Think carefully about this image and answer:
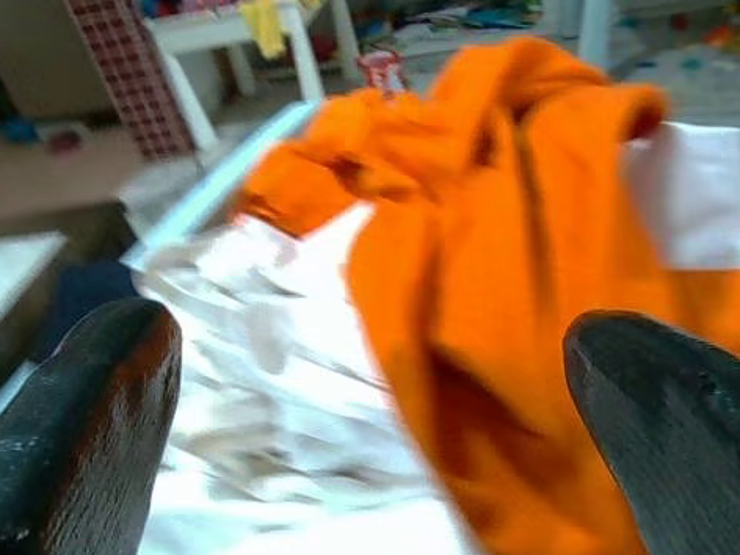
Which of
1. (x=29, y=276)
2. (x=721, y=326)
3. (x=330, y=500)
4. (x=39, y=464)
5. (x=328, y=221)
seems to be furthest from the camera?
(x=29, y=276)

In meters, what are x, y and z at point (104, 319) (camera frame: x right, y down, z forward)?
(-0.038, 0.006, 0.090)

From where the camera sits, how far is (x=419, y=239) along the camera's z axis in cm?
18.9

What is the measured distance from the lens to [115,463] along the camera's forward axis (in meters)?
0.072

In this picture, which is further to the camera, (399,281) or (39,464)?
(399,281)

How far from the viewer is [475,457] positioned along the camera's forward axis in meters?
0.160

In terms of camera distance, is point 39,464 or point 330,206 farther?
point 330,206

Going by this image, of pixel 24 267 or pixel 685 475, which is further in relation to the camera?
pixel 24 267

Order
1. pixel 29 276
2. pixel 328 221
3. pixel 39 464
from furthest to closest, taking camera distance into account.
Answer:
pixel 29 276, pixel 328 221, pixel 39 464

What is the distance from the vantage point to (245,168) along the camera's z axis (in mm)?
464

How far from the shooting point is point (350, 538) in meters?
0.197

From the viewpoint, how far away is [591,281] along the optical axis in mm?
151

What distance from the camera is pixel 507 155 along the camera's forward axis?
19.0 centimetres

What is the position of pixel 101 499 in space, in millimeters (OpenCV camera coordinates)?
(-29, 24, 67)

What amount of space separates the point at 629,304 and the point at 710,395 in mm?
80

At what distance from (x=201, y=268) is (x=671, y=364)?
22.6cm

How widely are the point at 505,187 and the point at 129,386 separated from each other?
131 mm

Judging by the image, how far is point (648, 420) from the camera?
82 millimetres

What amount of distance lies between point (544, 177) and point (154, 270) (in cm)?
18.5

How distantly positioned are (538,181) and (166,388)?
0.121m

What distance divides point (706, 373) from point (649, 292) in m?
0.079

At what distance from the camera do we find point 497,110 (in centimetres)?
21.6

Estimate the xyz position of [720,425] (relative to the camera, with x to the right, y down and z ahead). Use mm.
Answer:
(37, 16, 69)
